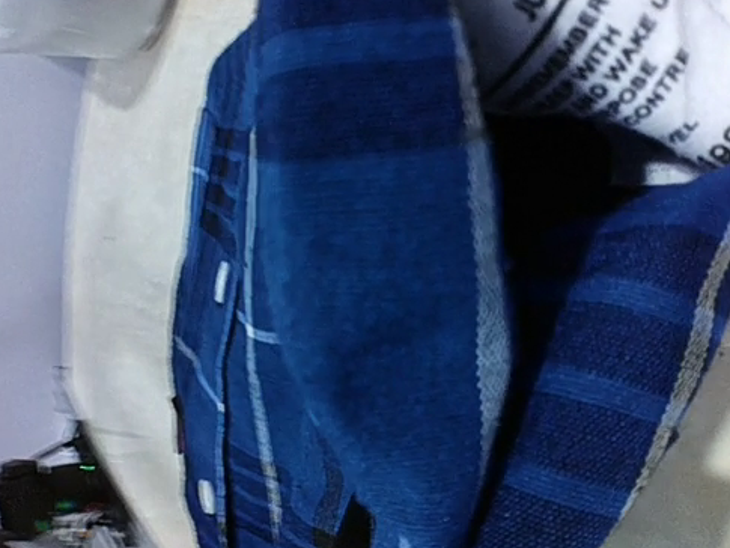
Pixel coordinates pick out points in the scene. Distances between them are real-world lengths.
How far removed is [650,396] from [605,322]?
0.01m

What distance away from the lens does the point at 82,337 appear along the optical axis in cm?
54.9

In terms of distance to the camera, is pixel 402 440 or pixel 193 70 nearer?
pixel 402 440

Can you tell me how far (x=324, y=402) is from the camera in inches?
2.56

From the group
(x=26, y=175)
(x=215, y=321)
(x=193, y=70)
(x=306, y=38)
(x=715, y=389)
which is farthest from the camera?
(x=26, y=175)

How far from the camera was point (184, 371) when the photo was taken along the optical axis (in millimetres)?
186

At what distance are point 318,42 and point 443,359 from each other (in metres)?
0.04

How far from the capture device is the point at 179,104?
338 millimetres

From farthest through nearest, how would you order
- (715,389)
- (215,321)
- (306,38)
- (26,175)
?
(26,175) → (215,321) → (715,389) → (306,38)

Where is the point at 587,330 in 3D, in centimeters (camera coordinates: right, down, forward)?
(3.2, 0.9, 7.0)

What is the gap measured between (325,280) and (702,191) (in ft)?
0.21

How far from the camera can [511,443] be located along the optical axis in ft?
0.23

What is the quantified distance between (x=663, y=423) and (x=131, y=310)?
424 millimetres

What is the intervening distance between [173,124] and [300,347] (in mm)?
331

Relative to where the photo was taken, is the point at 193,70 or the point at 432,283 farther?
the point at 193,70

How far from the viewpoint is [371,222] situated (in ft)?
0.20

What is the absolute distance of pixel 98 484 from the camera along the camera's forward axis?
515mm

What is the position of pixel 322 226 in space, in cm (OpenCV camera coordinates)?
(-0.5, -0.6, 6.2)

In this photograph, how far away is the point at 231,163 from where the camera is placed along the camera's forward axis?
0.515ft

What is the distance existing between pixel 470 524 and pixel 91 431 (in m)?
0.62

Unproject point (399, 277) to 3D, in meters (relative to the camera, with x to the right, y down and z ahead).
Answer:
(0.004, 0.000, 0.063)

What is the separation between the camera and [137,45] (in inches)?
14.89
